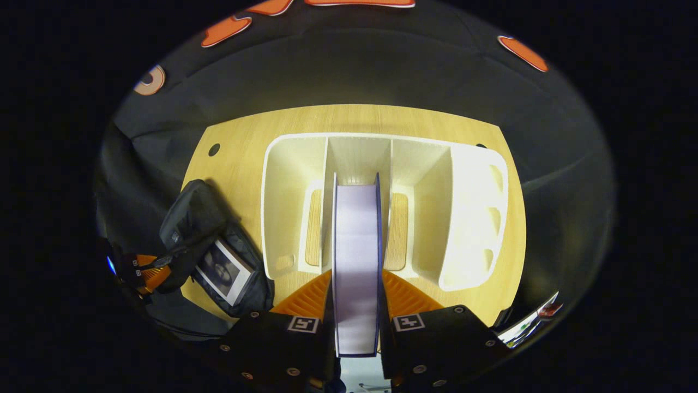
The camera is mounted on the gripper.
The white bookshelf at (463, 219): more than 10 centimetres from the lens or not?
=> Yes
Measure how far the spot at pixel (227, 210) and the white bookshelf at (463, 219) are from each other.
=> It comes to 49.0 centimetres.
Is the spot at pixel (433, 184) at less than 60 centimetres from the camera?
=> Yes
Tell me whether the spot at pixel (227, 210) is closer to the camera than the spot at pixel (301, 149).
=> No
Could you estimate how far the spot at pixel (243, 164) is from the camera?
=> Approximately 41.0 centimetres.
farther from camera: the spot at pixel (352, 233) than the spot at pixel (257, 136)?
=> No
